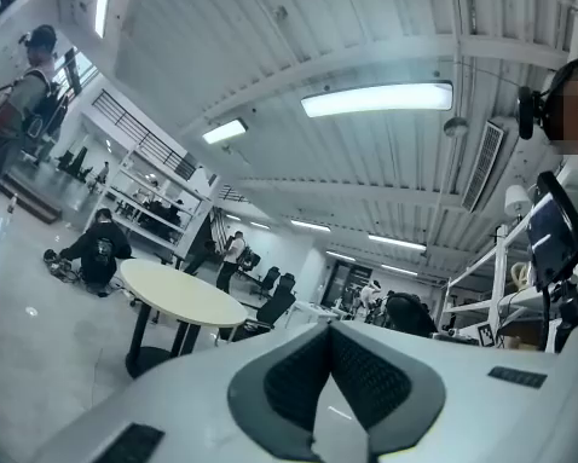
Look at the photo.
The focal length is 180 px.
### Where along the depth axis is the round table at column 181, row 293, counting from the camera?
Somewhere near 122.2 centimetres.

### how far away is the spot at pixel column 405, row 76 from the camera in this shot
Estimated at 101.5 centimetres.

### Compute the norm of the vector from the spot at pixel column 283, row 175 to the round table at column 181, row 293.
Somewhere around 299.8 centimetres.

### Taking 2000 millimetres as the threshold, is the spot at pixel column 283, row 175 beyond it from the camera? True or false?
True.

